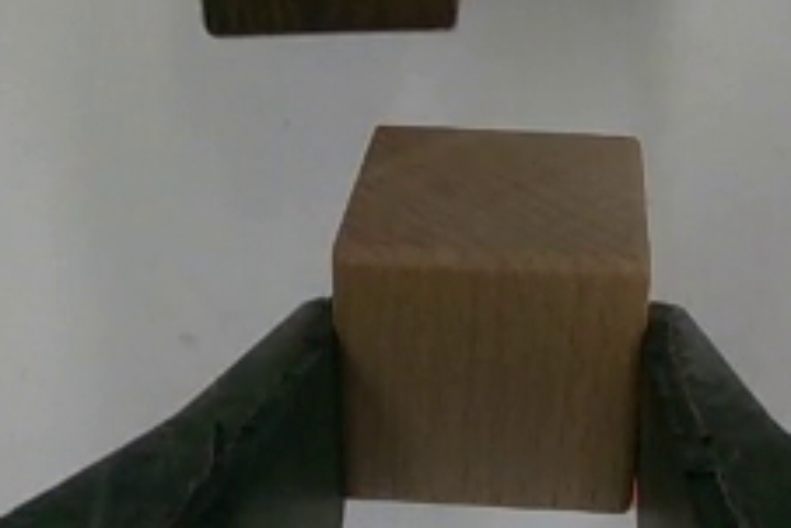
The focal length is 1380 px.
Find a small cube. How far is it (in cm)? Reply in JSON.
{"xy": [488, 246], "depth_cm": 12.8}
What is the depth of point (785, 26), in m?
0.297
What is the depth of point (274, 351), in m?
0.125
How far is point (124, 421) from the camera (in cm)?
33.3
